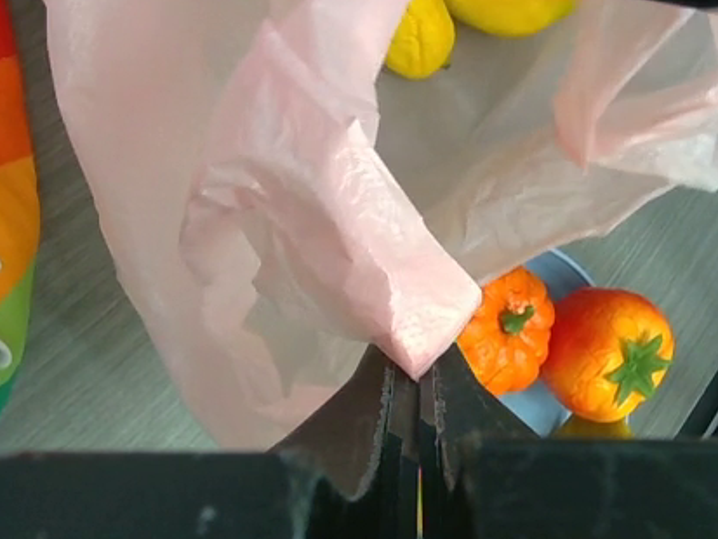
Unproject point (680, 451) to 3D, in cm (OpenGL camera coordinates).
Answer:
(1.6, -0.9, -3.3)

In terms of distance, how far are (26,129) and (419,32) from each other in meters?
0.19

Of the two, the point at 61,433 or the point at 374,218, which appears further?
the point at 61,433

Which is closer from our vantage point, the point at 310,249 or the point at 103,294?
the point at 310,249

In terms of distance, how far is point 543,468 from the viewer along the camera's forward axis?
1.32 inches

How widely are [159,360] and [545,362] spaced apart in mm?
201

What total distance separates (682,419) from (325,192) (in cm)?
47.0

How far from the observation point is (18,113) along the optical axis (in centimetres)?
28.7

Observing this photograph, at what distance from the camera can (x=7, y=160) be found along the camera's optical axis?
11.01 inches

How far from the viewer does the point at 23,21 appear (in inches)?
12.06

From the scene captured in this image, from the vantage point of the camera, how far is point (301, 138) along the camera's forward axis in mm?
119

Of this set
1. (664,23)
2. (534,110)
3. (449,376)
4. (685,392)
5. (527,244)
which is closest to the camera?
(449,376)

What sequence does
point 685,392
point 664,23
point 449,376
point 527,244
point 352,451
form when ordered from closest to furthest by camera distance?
point 352,451 < point 449,376 < point 664,23 < point 527,244 < point 685,392

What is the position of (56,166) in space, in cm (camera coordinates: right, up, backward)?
(-13.1, 4.5, -31.1)

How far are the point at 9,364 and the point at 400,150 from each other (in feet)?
0.75

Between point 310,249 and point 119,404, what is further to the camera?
point 119,404

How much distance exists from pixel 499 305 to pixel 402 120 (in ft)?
0.40

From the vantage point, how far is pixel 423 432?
91mm

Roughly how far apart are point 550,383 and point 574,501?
1.189ft

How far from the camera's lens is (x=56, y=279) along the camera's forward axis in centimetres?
30.9

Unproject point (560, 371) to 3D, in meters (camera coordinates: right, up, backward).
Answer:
(0.111, -0.056, -0.366)

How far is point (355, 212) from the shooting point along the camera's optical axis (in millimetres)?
117

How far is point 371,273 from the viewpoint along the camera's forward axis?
11.6 cm
